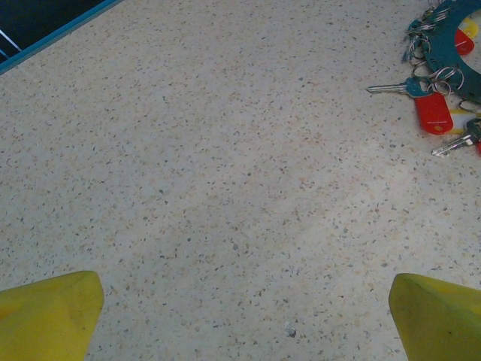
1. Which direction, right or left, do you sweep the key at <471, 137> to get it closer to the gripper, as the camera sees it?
left
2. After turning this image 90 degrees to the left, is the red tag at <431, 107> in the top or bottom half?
top
